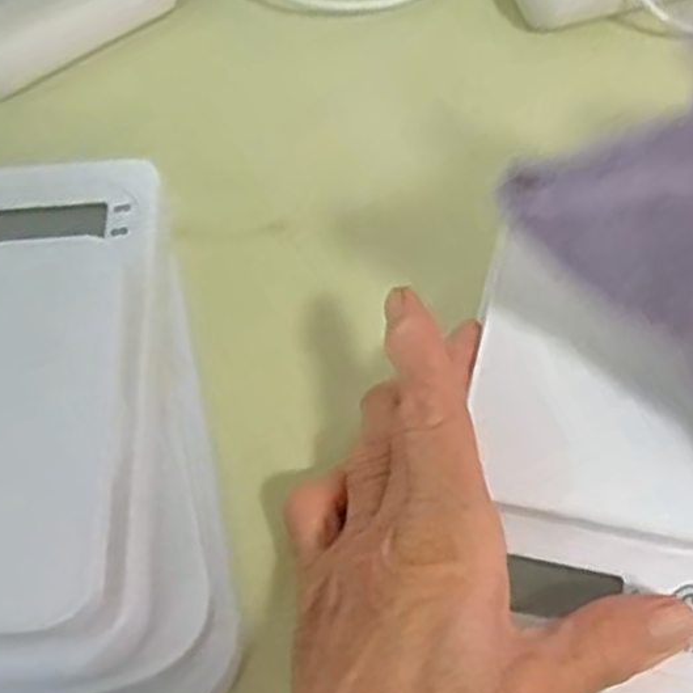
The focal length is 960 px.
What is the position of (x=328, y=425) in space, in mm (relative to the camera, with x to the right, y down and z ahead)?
(-6, 28, 342)

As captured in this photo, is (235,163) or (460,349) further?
(235,163)

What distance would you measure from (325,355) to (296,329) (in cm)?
1.6

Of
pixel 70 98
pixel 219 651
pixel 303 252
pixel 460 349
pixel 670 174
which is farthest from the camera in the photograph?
pixel 70 98

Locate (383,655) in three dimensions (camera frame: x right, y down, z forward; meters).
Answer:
(0.009, 0.079, 0.239)

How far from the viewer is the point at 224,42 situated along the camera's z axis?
447mm

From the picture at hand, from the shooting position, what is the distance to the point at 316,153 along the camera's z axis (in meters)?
0.41

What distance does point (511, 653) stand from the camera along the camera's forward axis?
0.25 meters

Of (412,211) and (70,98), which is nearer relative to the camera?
(412,211)

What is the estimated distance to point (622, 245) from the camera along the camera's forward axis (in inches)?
10.01

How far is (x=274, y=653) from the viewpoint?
29.5cm

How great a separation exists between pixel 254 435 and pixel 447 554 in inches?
4.66

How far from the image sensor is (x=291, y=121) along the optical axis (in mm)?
421

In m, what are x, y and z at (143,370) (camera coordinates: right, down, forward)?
(-0.062, 0.008, 0.299)

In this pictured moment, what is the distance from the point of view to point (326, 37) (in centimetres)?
44.8

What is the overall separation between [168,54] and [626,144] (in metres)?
0.26

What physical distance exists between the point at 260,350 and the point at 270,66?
0.15m

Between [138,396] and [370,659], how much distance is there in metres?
0.11

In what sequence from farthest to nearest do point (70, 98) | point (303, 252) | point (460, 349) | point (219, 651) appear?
point (70, 98) → point (303, 252) → point (460, 349) → point (219, 651)

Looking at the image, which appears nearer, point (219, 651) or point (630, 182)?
point (630, 182)

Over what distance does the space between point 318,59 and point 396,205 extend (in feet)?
0.29

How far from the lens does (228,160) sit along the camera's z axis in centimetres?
40.8

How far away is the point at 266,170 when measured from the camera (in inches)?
15.95
